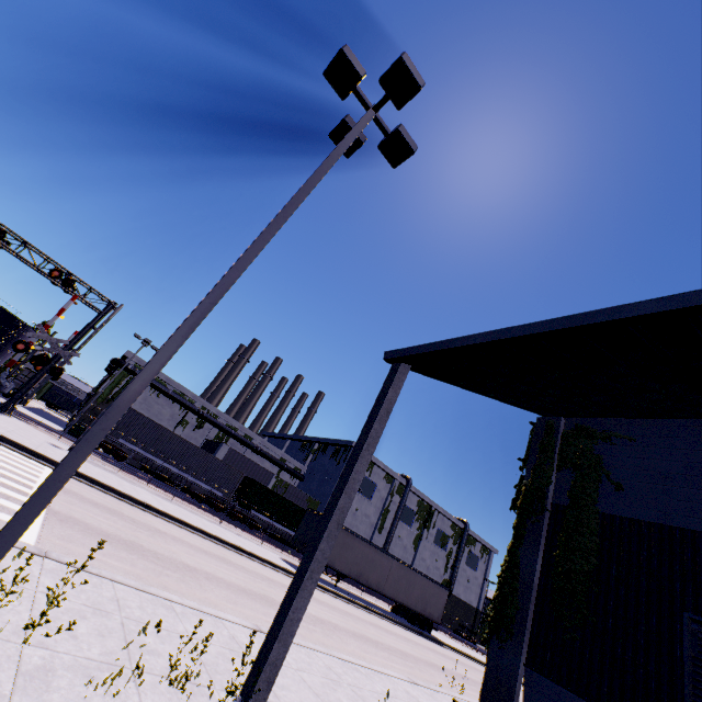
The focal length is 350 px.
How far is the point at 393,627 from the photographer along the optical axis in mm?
22438

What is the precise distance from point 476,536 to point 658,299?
240ft

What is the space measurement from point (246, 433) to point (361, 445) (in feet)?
162

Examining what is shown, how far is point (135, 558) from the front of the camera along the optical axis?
848 cm

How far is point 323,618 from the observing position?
13.6m

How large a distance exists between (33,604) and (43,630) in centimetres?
52

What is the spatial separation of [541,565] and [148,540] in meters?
11.1

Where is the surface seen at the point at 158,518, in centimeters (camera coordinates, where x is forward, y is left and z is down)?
(1575, 864, 751)

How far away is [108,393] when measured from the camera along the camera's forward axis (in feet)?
139

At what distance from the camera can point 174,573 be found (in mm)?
9055

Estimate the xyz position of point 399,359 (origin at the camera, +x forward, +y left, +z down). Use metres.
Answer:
(6.66, -0.93, 0.16)

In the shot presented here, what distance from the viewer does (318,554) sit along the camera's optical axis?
16.7 ft

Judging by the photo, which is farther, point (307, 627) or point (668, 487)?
point (307, 627)

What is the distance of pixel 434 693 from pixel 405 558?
50882 millimetres

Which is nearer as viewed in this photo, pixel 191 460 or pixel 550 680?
pixel 550 680

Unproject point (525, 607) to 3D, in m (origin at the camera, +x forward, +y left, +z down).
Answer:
(7.80, -3.89, 5.69)

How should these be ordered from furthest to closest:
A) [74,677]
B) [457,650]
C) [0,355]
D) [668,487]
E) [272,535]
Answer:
[0,355] → [272,535] → [457,650] → [668,487] → [74,677]

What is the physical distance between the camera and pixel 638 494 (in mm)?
7844

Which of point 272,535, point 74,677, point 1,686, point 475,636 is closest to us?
point 1,686

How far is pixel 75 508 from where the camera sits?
1001 centimetres

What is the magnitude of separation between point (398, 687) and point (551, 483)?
6.26m

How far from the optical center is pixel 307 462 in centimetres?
5750

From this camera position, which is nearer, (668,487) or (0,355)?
(668,487)
